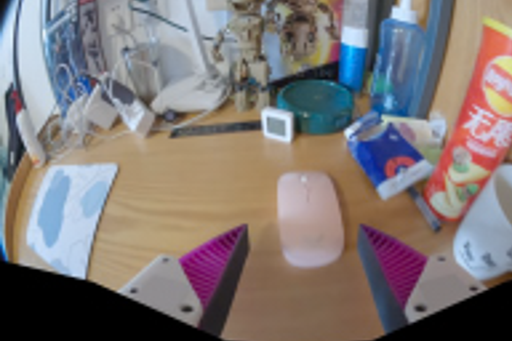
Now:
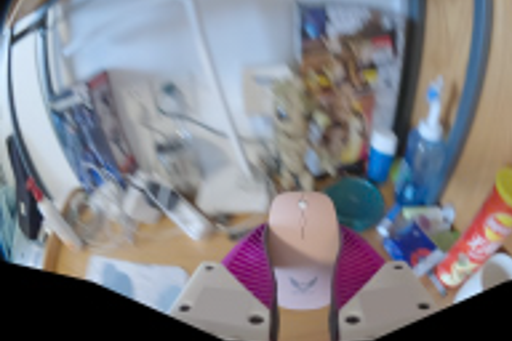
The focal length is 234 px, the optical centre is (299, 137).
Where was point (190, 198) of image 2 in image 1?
[147, 101]
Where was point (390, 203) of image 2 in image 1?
[365, 110]
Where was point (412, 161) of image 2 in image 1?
[386, 54]
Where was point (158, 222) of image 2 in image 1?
[113, 126]
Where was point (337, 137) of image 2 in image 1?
[303, 33]
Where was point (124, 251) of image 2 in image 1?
[75, 156]
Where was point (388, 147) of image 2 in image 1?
[359, 41]
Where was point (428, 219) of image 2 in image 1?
[411, 129]
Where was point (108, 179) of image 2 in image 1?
[79, 93]
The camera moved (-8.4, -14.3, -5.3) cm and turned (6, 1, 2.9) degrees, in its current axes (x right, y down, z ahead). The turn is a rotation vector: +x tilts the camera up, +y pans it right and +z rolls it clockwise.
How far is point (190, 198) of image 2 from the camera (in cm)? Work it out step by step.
In image 1: (147, 101)
Lens distortion: too large to triangulate
Depth by eye: about 45.8 cm
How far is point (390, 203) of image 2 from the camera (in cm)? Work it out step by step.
In image 1: (365, 110)
Lens distortion: too large to triangulate
Depth by eye: about 44.5 cm
